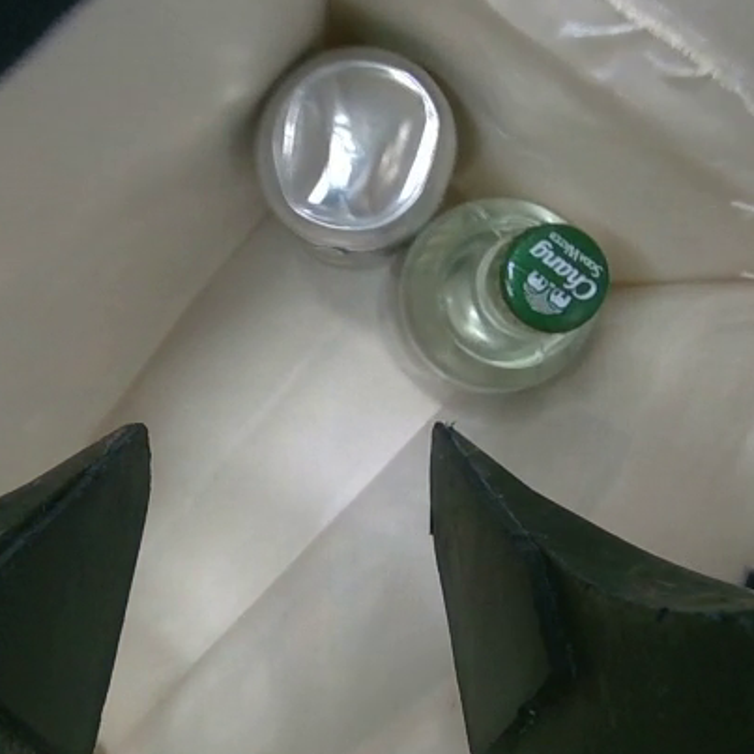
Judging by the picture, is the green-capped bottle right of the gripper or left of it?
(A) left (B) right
B
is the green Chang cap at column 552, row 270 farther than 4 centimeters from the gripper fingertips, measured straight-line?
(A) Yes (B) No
A
